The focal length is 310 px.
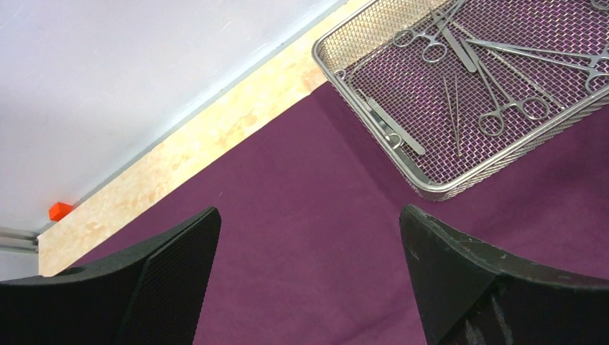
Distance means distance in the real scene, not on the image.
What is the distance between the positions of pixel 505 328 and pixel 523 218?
280 mm

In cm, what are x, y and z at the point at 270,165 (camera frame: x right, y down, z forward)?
(-5.5, -1.0, 43.1)

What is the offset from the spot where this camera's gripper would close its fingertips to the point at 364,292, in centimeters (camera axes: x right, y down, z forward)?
(5.8, 10.7, 17.6)

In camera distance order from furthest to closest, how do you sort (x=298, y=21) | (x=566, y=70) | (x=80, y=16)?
(x=298, y=21) > (x=80, y=16) > (x=566, y=70)

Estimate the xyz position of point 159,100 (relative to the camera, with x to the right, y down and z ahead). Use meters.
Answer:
(-0.253, -0.120, 0.519)

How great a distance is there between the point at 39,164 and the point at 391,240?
56.6 centimetres

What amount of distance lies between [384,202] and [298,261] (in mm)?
122

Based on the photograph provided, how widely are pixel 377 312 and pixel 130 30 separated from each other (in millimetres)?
470

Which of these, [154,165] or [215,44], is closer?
[215,44]

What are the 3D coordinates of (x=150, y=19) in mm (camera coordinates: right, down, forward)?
(-217, -208, 418)

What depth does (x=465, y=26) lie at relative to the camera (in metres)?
0.392

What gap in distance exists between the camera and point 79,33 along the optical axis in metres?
0.393

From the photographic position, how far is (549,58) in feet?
1.100

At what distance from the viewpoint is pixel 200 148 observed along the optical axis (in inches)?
19.50

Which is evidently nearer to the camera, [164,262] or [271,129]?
[164,262]

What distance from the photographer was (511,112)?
333 mm

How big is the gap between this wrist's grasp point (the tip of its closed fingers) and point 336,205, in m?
0.227

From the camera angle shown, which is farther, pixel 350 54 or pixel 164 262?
pixel 350 54

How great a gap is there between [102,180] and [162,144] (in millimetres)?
156

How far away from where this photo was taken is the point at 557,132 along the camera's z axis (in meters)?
0.295

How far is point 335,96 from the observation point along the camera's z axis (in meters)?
0.431

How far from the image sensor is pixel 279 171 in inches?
16.60

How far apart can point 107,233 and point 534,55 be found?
64.8 cm

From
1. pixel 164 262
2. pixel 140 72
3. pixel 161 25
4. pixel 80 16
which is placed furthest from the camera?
pixel 140 72

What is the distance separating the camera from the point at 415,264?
0.409ft

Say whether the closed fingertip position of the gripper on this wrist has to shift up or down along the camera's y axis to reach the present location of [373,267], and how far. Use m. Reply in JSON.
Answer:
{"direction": "down", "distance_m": 0.082}

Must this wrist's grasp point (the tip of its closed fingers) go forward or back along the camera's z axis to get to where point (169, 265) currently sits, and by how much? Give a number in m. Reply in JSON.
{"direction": "back", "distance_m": 0.054}
